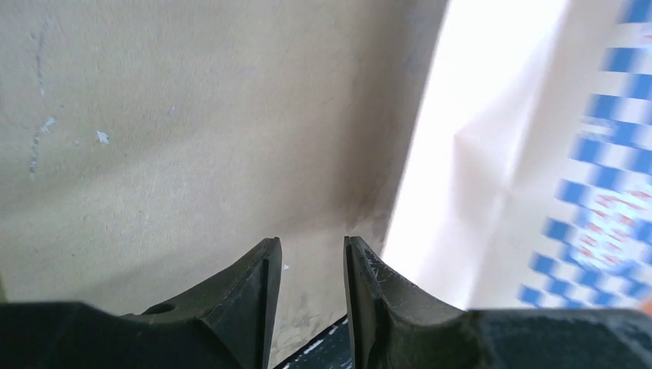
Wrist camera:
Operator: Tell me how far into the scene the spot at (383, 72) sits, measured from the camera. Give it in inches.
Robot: 12 inches.
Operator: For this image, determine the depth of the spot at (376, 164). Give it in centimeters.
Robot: 33 centimeters.
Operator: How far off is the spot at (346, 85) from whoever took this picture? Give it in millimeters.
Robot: 276 millimeters.
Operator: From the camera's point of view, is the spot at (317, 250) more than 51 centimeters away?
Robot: No.
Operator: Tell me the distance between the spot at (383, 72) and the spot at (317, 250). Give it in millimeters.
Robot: 174 millimeters.
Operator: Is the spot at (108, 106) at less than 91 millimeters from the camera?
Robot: No.
